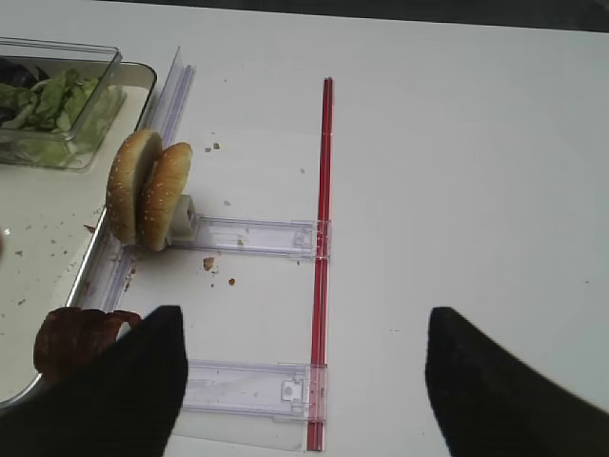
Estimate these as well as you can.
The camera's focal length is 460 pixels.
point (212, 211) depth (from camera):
41.7 cm
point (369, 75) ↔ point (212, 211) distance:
26.2 cm
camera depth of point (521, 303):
37.9 cm
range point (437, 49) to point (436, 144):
17.1 cm
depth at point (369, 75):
54.9 cm
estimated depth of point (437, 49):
58.7 cm
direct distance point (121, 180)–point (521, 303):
32.2 cm
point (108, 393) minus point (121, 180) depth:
-24.5 cm
